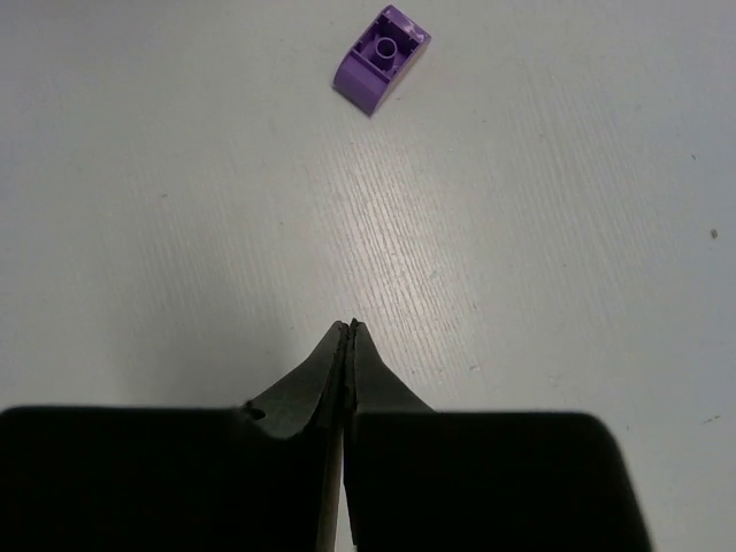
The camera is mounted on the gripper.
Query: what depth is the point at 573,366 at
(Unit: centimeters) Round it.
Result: Close to 29 cm.
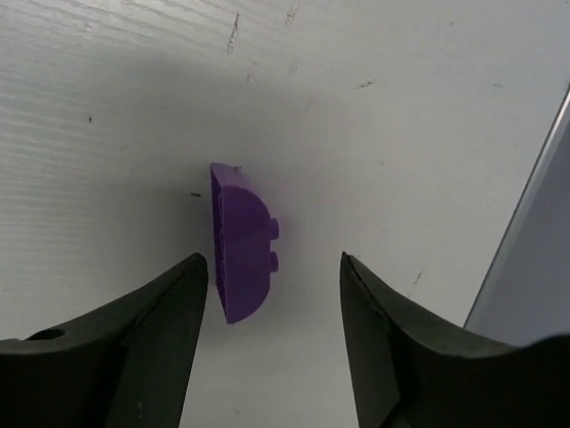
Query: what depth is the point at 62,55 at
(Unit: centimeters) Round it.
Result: Close to 15 cm.
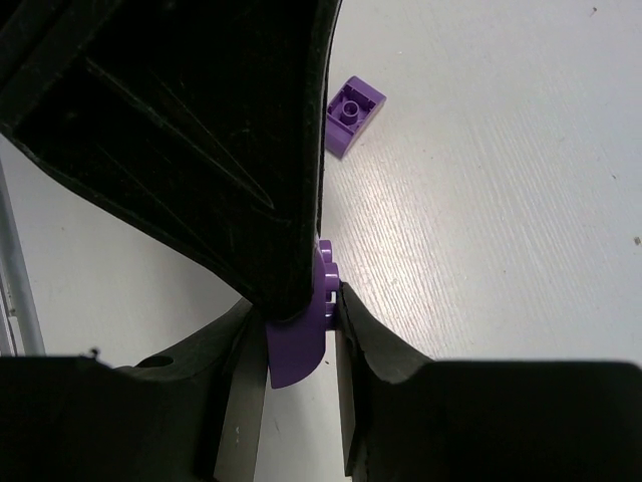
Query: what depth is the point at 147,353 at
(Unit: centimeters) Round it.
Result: Close to 31 cm.
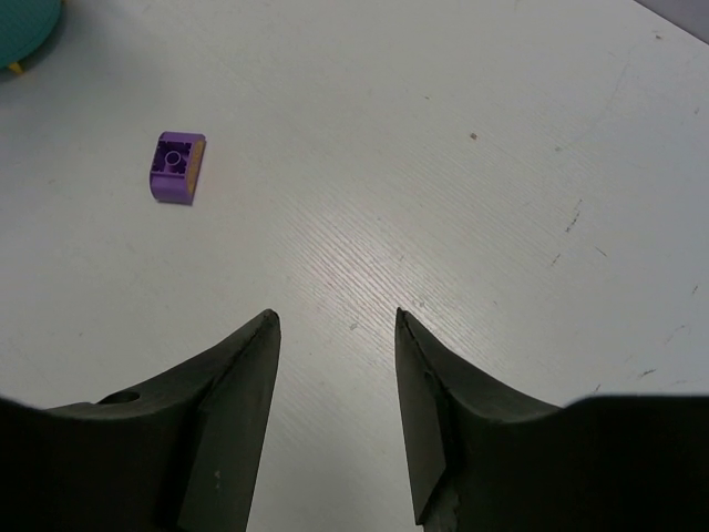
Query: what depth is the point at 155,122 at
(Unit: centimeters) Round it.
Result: Close to 40 cm.
